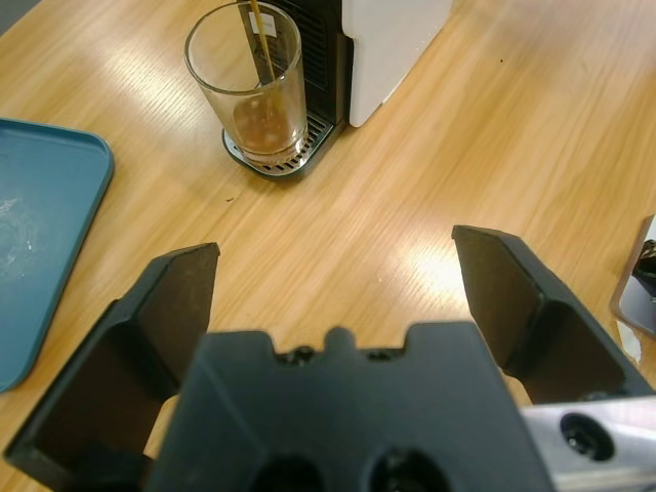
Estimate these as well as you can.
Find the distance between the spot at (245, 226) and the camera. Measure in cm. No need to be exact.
27
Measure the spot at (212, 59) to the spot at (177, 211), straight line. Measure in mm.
129
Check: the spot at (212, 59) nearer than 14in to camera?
Yep.
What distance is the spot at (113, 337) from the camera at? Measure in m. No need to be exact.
0.07
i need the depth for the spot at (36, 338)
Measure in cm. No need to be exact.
24
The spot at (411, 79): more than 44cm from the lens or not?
Nope.
